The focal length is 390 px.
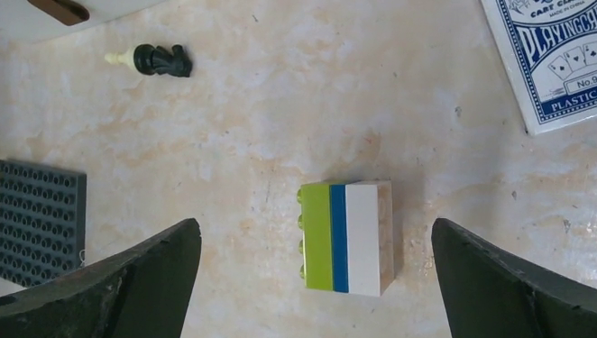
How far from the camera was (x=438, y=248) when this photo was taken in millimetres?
137

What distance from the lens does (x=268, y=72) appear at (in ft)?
0.918

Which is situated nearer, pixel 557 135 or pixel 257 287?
pixel 557 135

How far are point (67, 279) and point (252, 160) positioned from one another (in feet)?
0.667

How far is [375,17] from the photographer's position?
9.49 inches

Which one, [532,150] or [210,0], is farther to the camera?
[210,0]

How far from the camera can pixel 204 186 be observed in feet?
1.025

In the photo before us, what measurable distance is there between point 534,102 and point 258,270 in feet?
0.696

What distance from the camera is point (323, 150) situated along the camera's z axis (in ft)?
0.861

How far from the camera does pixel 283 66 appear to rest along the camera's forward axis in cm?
27.4

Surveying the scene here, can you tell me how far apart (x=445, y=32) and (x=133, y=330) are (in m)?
0.214

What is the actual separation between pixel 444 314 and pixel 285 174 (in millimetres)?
137

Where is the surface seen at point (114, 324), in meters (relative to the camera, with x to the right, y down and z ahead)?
(-0.041, 0.034, 0.088)

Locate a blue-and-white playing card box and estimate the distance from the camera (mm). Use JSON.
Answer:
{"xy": [580, 34], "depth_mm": 175}

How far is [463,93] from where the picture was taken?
0.219m

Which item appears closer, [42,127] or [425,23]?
[425,23]

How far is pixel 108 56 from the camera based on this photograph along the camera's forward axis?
321mm

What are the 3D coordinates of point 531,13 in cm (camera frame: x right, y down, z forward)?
(11.6, -7.8, 18.5)
